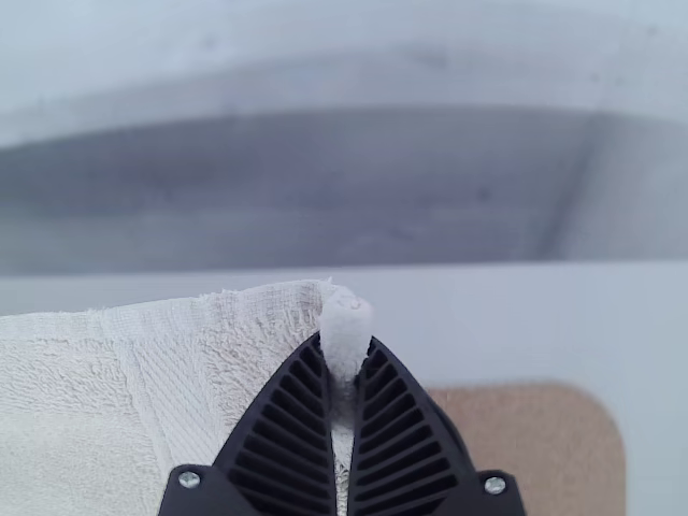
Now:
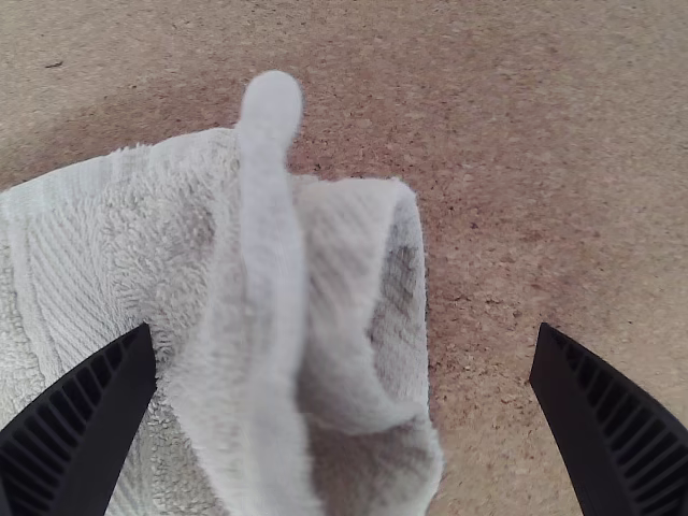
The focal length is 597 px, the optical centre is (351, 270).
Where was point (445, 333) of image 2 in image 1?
out of view
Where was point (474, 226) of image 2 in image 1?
out of view
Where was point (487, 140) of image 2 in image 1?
out of view
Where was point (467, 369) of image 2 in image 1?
out of view
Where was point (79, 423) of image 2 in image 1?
on the gripper
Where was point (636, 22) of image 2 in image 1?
[588, 453]
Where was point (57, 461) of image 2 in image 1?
on the gripper
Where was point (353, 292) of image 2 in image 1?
out of view
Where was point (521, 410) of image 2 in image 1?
out of view
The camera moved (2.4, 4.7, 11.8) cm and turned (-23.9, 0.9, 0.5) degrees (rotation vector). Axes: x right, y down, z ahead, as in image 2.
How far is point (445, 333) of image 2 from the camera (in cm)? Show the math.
Match in image 1: out of view, so can't triangulate
Estimated depth: about 12.9 cm
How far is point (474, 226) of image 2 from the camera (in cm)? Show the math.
Match in image 1: out of view, so can't triangulate
Estimated depth: about 13.0 cm
